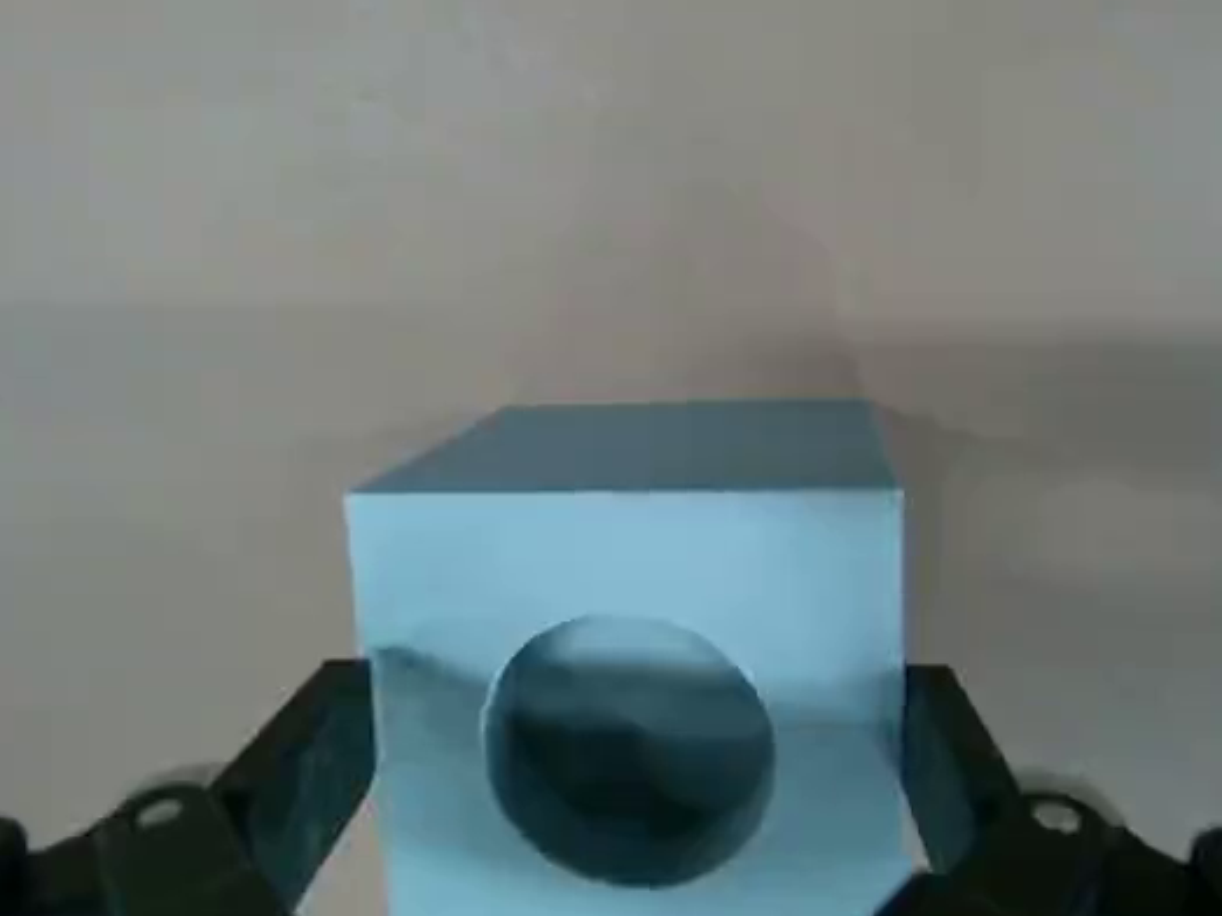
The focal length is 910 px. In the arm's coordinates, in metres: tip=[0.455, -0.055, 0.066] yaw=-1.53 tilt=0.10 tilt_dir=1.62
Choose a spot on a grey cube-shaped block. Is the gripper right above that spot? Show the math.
Grey cube-shaped block: pixel (632, 639)
Spot straight below the gripper: (645, 669)
Gap right in the picture ≈ -0.002 m
Gap up in the picture ≈ 0.006 m
Picture right, in the arm's axes = (cos(yaw), sin(yaw)) = (cos(-1.53), sin(-1.53)) = (0.041, -0.999)
Picture up, in the arm's axes = (-sin(yaw), cos(yaw)) = (0.999, 0.041)
Move = gap right × picture right + gap up × picture up = -0.002 × (0.041, -0.999) + 0.006 × (0.999, 0.041) = (0.006, 0.002) m
Goal = tip + move = (0.455, -0.055) + (0.006, 0.002) = (0.461, -0.053) m
Distance to move = √(0.006² + 0.002²) = 0.006 m
Lined up (within 0.02 m)? 0.006 < 0.02, so yes
